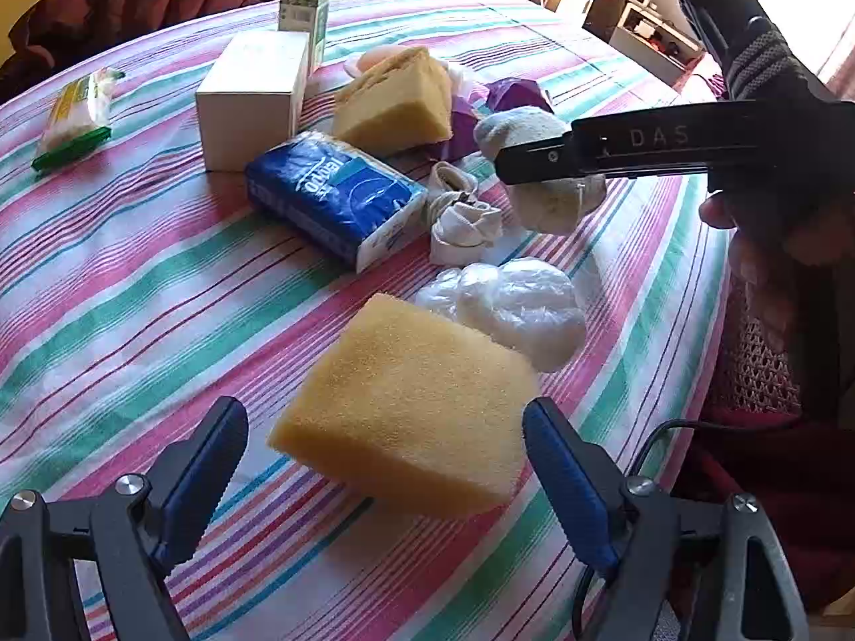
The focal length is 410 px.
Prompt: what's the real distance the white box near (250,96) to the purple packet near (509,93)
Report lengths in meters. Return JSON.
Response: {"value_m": 0.193}

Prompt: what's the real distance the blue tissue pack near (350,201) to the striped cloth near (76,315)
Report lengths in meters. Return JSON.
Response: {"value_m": 0.135}

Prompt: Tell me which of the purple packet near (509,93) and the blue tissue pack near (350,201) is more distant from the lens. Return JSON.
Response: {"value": "purple packet"}

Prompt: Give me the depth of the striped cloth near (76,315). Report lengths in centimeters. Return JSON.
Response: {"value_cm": 14.5}

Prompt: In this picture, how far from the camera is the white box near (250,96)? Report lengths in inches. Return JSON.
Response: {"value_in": 7.0}

